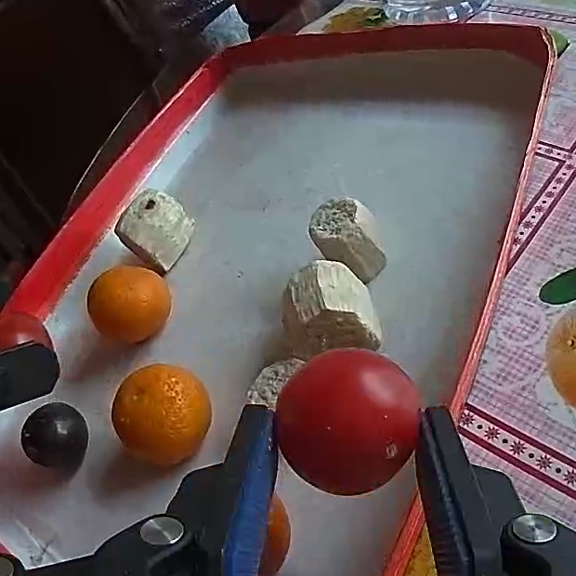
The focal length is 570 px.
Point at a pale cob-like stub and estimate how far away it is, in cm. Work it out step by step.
Position in the image: (324, 303)
Edge pixels: (282, 312), (371, 302)
Apparent span = √((371 - 282)² + (312 - 302)²) = 90 px
Physical span ≈ 2.9 cm
Depth = focal length · physical span / apparent span = 570 · 2.9 / 90 = 18.4 cm
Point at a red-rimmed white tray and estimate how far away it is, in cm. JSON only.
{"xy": [417, 123], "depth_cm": 27.1}
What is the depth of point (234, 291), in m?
0.237
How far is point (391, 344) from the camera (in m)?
0.196
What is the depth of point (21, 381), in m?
0.166
